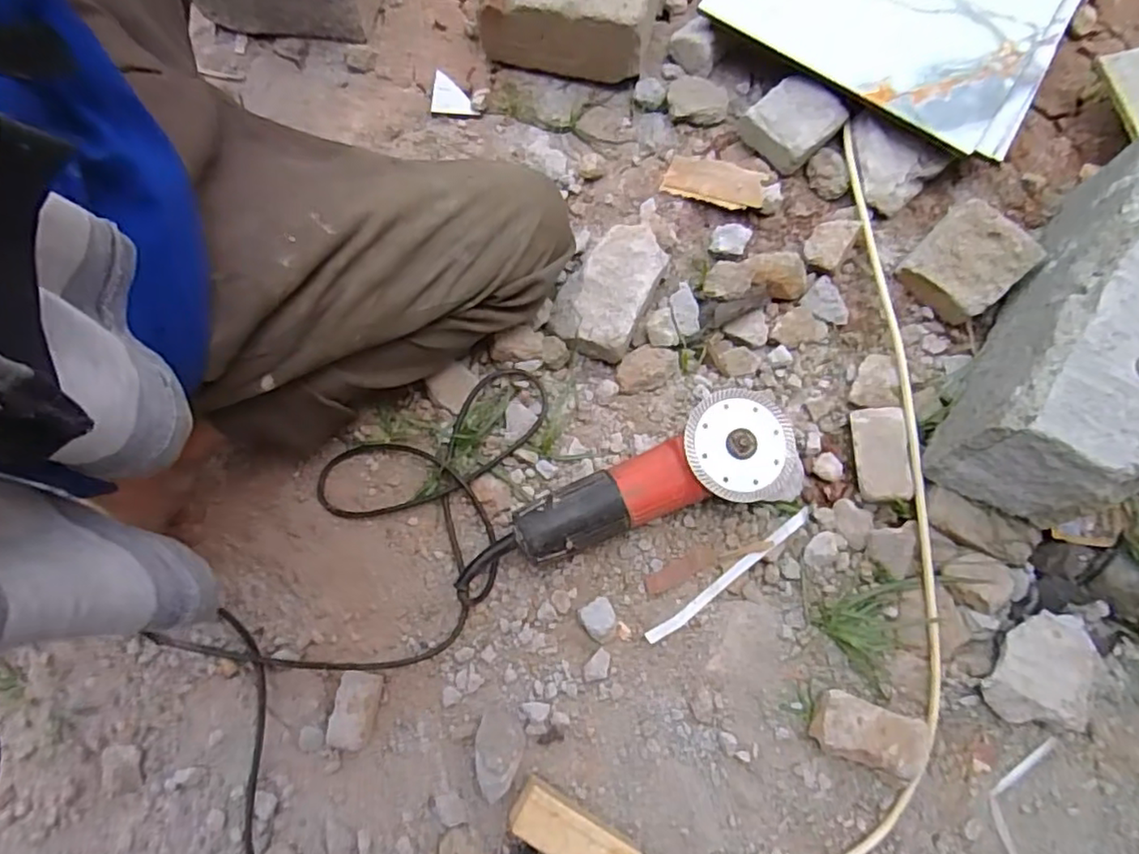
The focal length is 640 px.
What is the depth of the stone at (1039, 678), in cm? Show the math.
Edge pixels: (1045, 611), (1045, 723)
True size ≈ 10.8 cm
Size in the image = 723 − 611 = 112 px
Distance = focal length × true size ÷ size in the image = 640 × 10.8 ÷ 112 = 61.7 cm
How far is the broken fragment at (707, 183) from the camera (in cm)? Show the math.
Edge pixels: (666, 170), (764, 196)
True size ≈ 12.3 cm
Size in the image = √((764 − 666)² + (196 − 170)²) = 101 px
Distance = focal length × true size ÷ size in the image = 640 × 12.3 ÷ 101 = 77.9 cm
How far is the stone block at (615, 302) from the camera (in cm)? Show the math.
Edge pixels: (642, 224), (581, 354)
True size ≈ 15.8 cm
Size in the image = √((642 − 581)² + (354 − 224)²) = 144 px
Distance = focal length × true size ÷ size in the image = 640 × 15.8 ÷ 144 = 70.2 cm
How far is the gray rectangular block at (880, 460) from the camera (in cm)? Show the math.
Edge pixels: (875, 408), (887, 502)
True size ≈ 9.9 cm
Size in the image = √((887 − 875)² + (502 − 408)²) = 95 px
Distance = focal length × true size ÷ size in the image = 640 × 9.9 ÷ 95 = 66.7 cm
